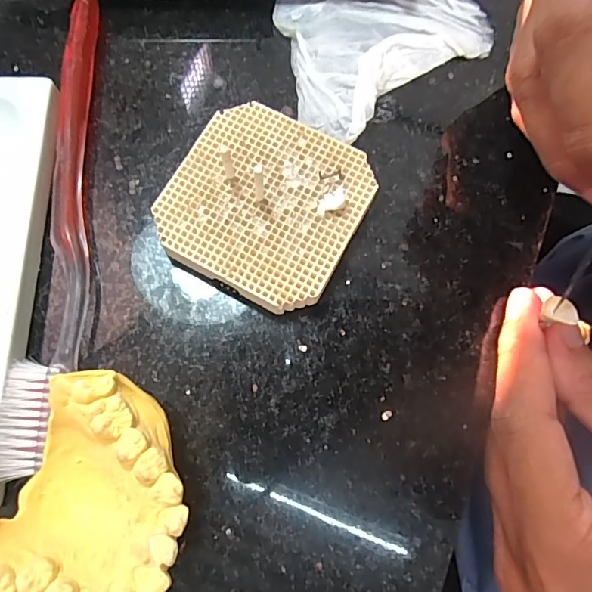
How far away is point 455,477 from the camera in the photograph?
15.2cm

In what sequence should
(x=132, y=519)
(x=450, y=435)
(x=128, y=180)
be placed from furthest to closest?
(x=128, y=180) → (x=450, y=435) → (x=132, y=519)

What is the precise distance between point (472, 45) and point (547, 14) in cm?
8.4

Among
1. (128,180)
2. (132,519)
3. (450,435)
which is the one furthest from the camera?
(128,180)

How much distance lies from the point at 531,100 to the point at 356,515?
0.440 ft

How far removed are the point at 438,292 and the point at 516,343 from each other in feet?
0.102

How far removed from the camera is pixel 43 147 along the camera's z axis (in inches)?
6.60

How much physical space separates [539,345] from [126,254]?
0.142m

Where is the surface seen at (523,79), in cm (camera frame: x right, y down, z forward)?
(6.4, -6.1, 14.3)

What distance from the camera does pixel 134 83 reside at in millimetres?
191

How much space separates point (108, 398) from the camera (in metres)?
0.125

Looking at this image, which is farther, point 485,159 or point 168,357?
point 485,159

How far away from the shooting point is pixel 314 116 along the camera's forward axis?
0.190 meters

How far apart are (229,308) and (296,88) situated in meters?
0.094

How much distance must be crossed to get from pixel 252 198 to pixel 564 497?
132 millimetres

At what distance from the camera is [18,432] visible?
13.7 centimetres

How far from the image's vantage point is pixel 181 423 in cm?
15.2

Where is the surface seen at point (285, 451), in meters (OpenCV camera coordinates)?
(-0.004, 0.051, 0.151)

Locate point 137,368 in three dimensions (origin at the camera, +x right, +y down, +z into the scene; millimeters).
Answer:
(-54, 25, 156)

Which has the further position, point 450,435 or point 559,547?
point 450,435

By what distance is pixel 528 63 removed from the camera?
0.141 meters

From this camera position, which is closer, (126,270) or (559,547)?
(559,547)

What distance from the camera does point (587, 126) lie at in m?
0.129
